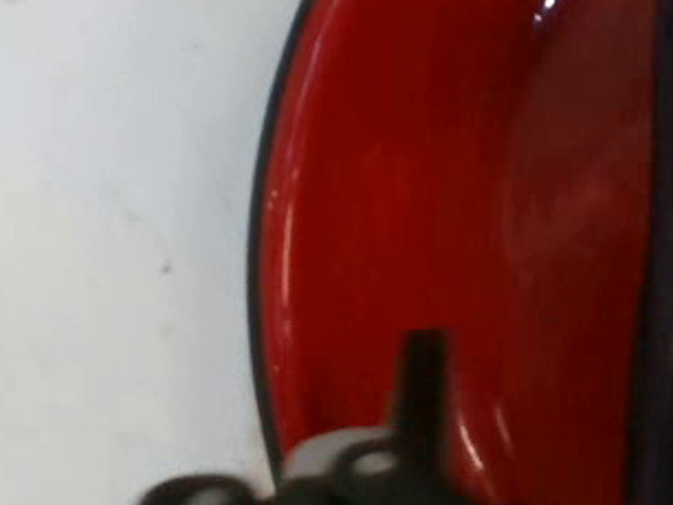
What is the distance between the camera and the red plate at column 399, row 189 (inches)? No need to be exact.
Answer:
Around 10 inches.
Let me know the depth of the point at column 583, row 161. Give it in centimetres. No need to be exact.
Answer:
Close to 26 centimetres.
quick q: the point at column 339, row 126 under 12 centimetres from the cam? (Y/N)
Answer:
N.
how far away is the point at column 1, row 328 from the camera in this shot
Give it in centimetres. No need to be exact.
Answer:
Its depth is about 30 centimetres.
